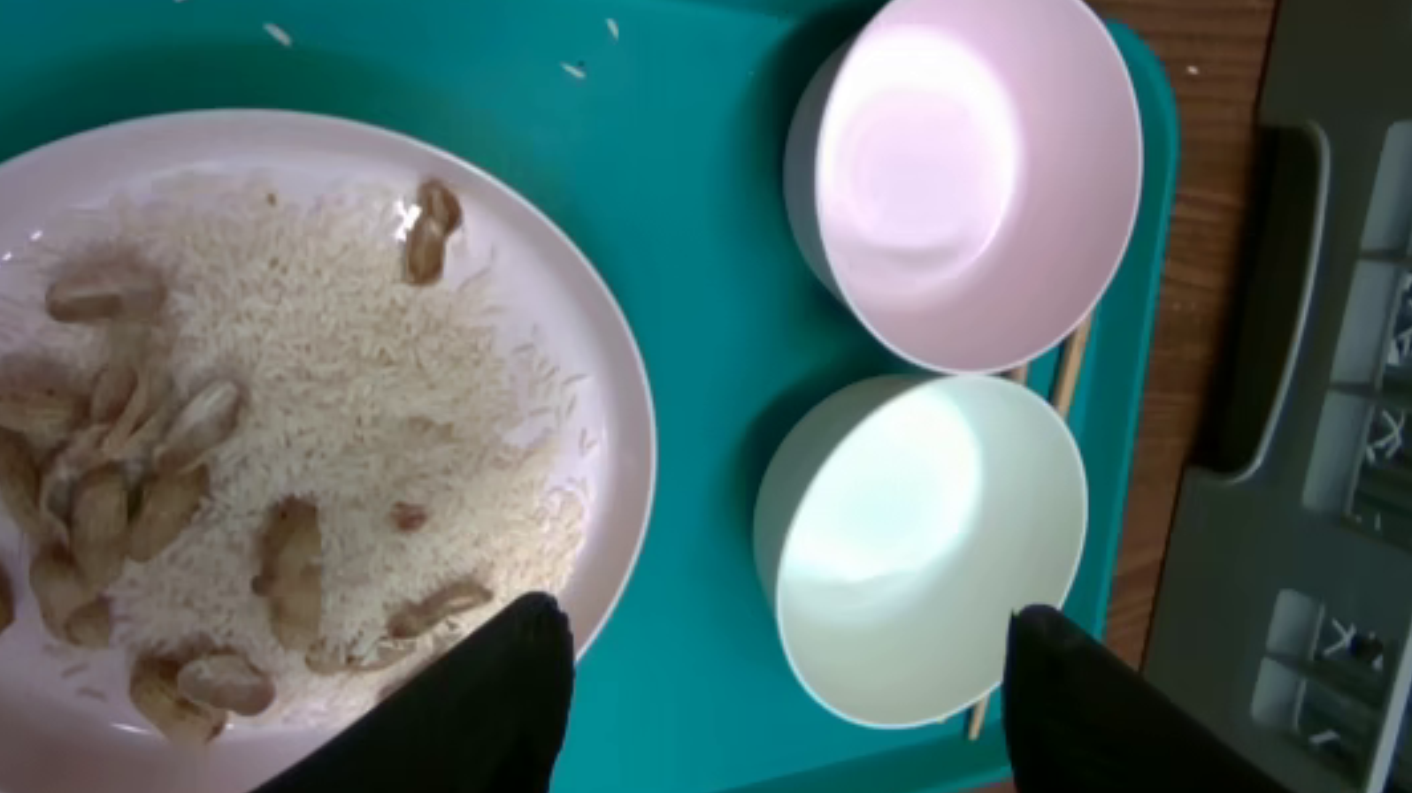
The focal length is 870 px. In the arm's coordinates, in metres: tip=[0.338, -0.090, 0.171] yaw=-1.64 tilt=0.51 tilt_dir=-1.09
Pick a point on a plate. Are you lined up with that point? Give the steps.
Plate: at (49, 743)
Going straight down, the gripper lands at: (529, 342)
Offset right in the image ≈ -0.119 m
Offset up in the image ≈ -0.089 m
Image right, in the arm's axes = (cos(yaw), sin(yaw)) = (cos(-1.64), sin(-1.64)) = (-0.069, -0.998)
Image up, in the arm's axes = (-sin(yaw), cos(yaw)) = (0.998, -0.069)
Move = offset right × image right + offset up × image up = -0.119 × (-0.069, -0.998) + (-0.089) × (0.998, -0.069) = (-0.081, 0.125) m
Goal = tip + move = (0.338, -0.090) + (-0.081, 0.125) = (0.257, 0.035) m
Distance to move = √((-0.081)² + 0.125²) = 0.149 m
Lined up (within 0.02 m)? 0.149 ≥ 0.02, so no
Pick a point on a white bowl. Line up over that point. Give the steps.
White bowl: at (922, 518)
Going straight down, the gripper lands at: (529, 342)
Offset right in the image ≈ 0.141 m
Offset up in the image ≈ -0.079 m
Image right, in the arm's axes = (cos(yaw), sin(yaw)) = (cos(-1.64), sin(-1.64)) = (-0.069, -0.998)
Image up, in the arm's axes = (-sin(yaw), cos(yaw)) = (0.998, -0.069)
Move = offset right × image right + offset up × image up = 0.141 × (-0.069, -0.998) + (-0.079) × (0.998, -0.069) = (-0.089, -0.135) m
Goal = tip + move = (0.338, -0.090) + (-0.089, -0.135) = (0.249, -0.225) m
Distance to move = √((-0.089)² + (-0.135)²) = 0.162 m
Already lined up (within 0.02 m)? 0.162 ≥ 0.02, so no
